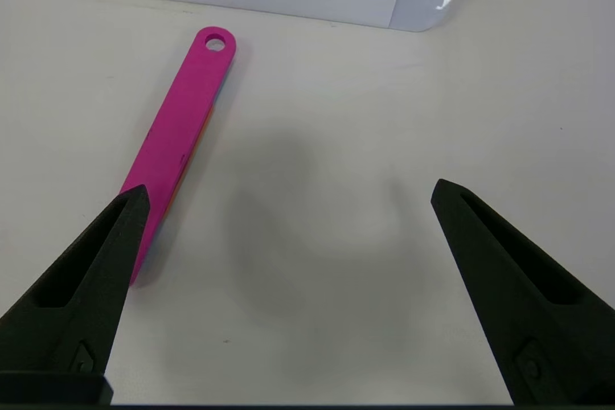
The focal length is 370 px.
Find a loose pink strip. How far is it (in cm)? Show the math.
Pixel: (179, 136)
Edges: (143, 141), (189, 162)
Apparent size = √((189 − 143)² + (162 − 141)²) = 51 px
True size ≈ 2.2 cm
Distance from the camera = focal length × true size / apparent size = 370 × 2.2 / 51 = 16.0 cm
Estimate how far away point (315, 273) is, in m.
0.165
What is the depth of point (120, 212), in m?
0.109
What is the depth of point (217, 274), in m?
0.162
